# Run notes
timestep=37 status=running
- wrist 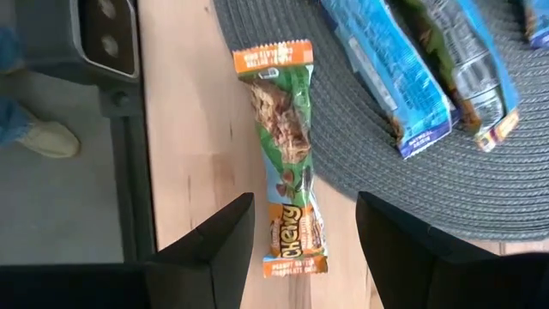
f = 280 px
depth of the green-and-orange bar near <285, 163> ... 15 cm
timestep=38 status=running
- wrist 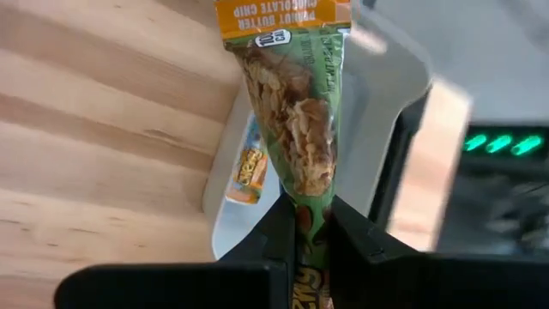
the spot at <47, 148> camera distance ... 19 cm
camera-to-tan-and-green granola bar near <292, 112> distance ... 8 cm
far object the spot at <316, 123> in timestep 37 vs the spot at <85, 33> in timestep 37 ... the spot at <316, 123> in timestep 37
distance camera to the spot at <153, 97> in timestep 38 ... 22 cm
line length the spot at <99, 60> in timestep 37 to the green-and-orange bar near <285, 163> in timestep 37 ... 10 cm
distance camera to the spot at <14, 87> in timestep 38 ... 18 cm
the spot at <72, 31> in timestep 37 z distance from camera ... 11 cm
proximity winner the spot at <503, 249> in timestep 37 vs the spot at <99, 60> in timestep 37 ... the spot at <99, 60> in timestep 37
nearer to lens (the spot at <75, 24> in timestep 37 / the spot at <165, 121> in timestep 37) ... the spot at <75, 24> in timestep 37
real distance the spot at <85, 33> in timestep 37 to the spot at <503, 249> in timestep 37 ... 26 cm
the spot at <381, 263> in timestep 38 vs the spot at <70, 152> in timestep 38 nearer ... the spot at <381, 263> in timestep 38
